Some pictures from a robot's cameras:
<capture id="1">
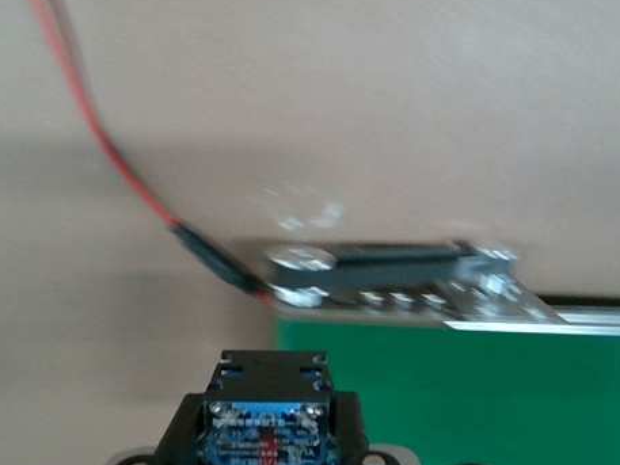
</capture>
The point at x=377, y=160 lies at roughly 29.0 cm from the camera.
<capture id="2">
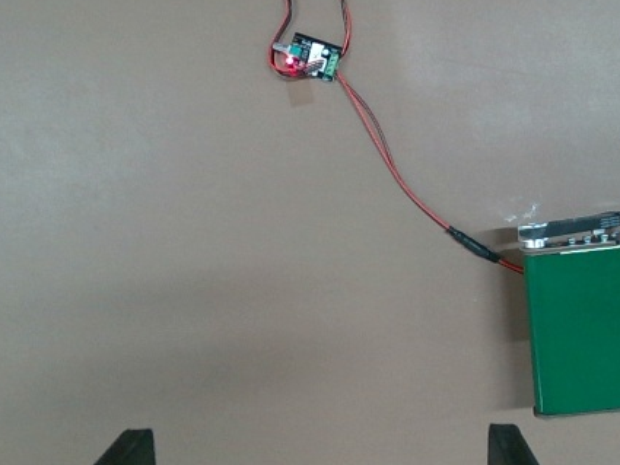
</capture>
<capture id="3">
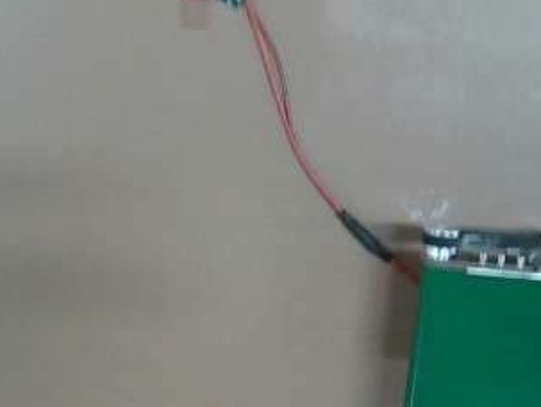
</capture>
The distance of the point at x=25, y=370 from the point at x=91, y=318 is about 7.6 cm.
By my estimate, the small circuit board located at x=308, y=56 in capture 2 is 54.8 cm from the camera.
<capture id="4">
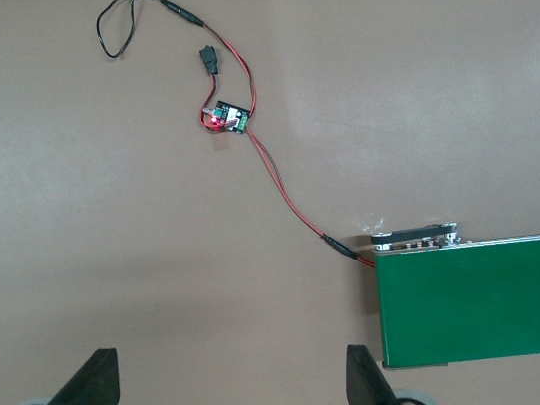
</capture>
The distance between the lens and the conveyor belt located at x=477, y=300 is 50.0 cm.
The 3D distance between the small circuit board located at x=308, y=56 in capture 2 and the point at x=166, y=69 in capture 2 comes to 14.3 cm.
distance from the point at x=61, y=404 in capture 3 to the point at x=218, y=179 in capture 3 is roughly 24.2 cm
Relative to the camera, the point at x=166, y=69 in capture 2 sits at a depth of 57.4 cm.
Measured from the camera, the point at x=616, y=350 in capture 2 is 48.5 cm away.
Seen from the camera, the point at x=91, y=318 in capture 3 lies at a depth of 58.8 cm.
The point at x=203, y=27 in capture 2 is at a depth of 56.5 cm.
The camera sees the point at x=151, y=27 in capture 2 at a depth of 57.1 cm.
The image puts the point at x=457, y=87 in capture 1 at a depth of 28.1 cm.
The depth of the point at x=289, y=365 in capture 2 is 59.3 cm.
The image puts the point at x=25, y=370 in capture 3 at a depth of 59.3 cm.
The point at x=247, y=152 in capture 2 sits 57.4 cm from the camera.
